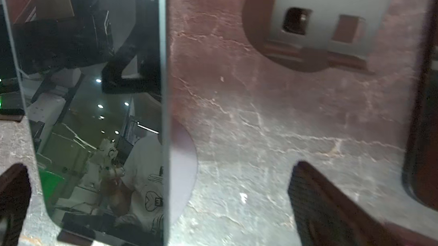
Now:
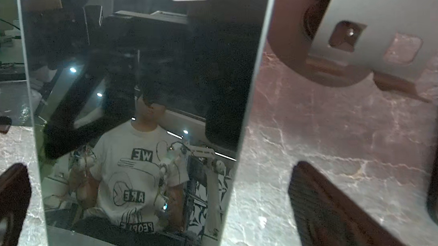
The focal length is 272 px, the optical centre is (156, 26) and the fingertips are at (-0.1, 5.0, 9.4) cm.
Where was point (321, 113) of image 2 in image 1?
[296, 97]
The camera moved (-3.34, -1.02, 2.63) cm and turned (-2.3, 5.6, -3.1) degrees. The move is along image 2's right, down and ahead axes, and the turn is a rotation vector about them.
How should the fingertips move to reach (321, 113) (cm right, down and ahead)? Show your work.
Match in image 1: (296, 97)
Lens distortion: small
With the camera's turn undone = (296, 97) rotated by (2.3, -5.6, 3.1) degrees = (259, 89)
Parallax in x = 259 - 321 = -62 px
Pixels from centre = 259 - 156 = 103 px
Depth = (focal length · move right - pixels from centre · move ahead) / parallax = (272 · (-3.34) - 103 · 2.63) / (-62) = (-908.48 - 270.89) / (-62) = -1179.37 / (-62) = 19.0 cm
Right of the camera ≈ 11.6 cm
Down from the camera ≈ 5.8 cm
Offset = (right, down, depth) - fingertips = (11.6, 5.8, 19.0) - (-0.1, 5.0, 9.4) = (11.7, 0.8, 9.6) cm
Would the fingertips close on that exact spot? no
